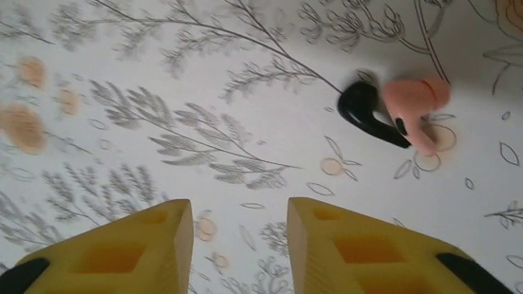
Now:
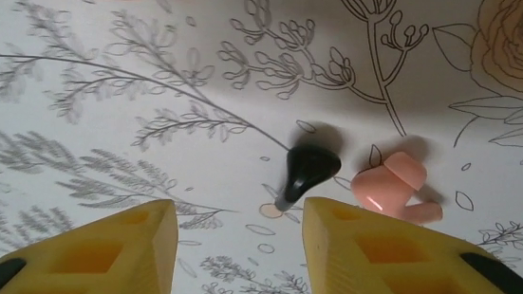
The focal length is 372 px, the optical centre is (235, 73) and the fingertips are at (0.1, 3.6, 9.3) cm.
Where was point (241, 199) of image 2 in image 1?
[305, 153]
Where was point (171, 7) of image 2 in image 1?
out of view
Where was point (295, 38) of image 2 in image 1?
out of view
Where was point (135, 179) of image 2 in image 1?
[216, 133]
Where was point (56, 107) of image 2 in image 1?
[166, 64]
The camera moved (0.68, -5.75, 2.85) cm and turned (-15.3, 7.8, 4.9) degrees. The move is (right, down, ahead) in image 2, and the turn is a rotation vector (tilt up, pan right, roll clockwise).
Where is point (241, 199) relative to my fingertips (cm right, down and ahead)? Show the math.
Match in image 1: (305, 153)
Lens distortion: small
Without the rotation = (305, 153) rotated by (15.3, -7.8, -4.9) degrees = (255, 48)
Disparity in y = 48 - 199 = -151 px
Pixels from centre = 48 - 73 = -25 px
Depth = (focal length * move down - pixels from centre * move ahead) / disparity = (372 * (-5.75) - (-25) * 2.85) / (-151) = (-2139 - (-71.25)) / (-151) = -2067.75 / (-151) = 13.7 cm
Right of the camera = (x - centre x) * depth / focal length = (241 - 235) * 13.7 / 372 = 0.2 cm
Down from the camera = (y - centre y) * depth / focal length = (199 - 73) * 13.7 / 372 = 4.6 cm
From the fingertips = (right, down, depth) - fingertips = (0.2, 4.6, 13.7) - (0.1, 3.6, 9.3) = (0.1, 1.0, 4.4) cm
Between the fingers? no
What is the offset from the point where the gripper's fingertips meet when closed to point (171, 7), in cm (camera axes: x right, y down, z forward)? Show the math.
Match in image 1: out of view, so can't triangulate
Estimated depth ≈ 10.4 cm
Right of the camera = (x - centre x) * depth / focal length = (171 - 235) * 10.4 / 372 = -1.8 cm
Down from the camera = (y - centre y) * depth / focal length = (7 - 73) * 10.4 / 372 = -1.8 cm
From the fingertips = (right, down, depth) - fingertips = (-1.8, -1.8, 10.4) - (0.1, 3.6, 9.3) = (-1.9, -5.4, 1.1) cm
Between the fingers? no
